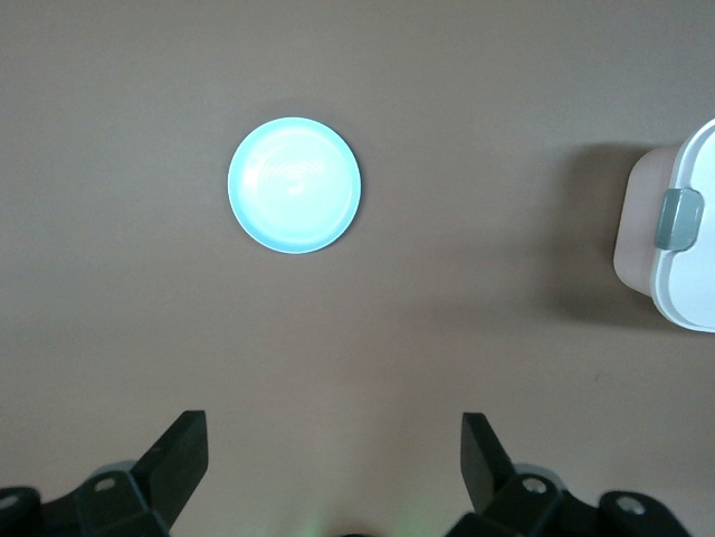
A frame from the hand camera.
Question: Give me the range from the camera to point (418, 205).
(1) 34.4 centimeters (2) 19.1 centimeters (3) 10.6 centimeters (4) 61.8 centimeters
Answer: 4

Question: How distant is point (66, 109) from point (79, 197)?
(1) 24.4 centimeters (2) 48.1 centimeters (3) 12.4 centimeters
Answer: 3

Question: Report the depth value at point (333, 283).
(1) 64.1 centimeters (2) 107.8 centimeters (3) 181.1 centimeters
Answer: 1

Question: So how far away from us is point (639, 220) in this picture?
(1) 446.8 centimeters (2) 110.0 centimeters (3) 54.6 centimeters (4) 221.7 centimeters
Answer: 3

Question: What depth does the camera see point (527, 265) at?
(1) 30.7 centimeters (2) 262.5 centimeters (3) 128.4 centimeters (4) 62.8 centimeters
Answer: 4

